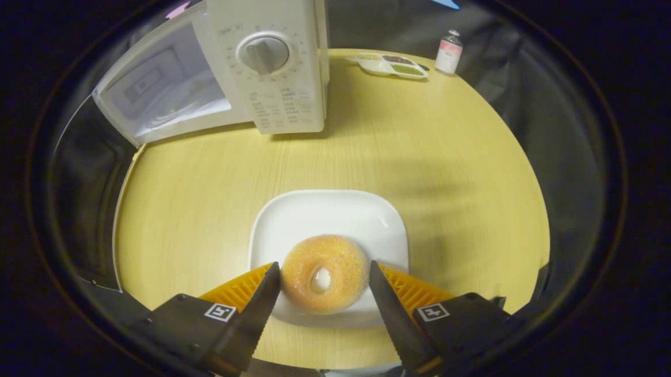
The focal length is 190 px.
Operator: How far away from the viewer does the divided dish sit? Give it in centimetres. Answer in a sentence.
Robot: The divided dish appears at a camera distance of 32.2 cm.
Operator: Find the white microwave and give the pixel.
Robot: [272, 66]
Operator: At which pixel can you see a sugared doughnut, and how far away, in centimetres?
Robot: [334, 252], 13.6 cm
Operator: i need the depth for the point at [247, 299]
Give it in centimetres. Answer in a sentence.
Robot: Measured from the camera, the point at [247, 299] is 7.8 cm away.
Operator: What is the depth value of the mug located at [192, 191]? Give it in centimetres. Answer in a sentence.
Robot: The camera can't see the mug from here.
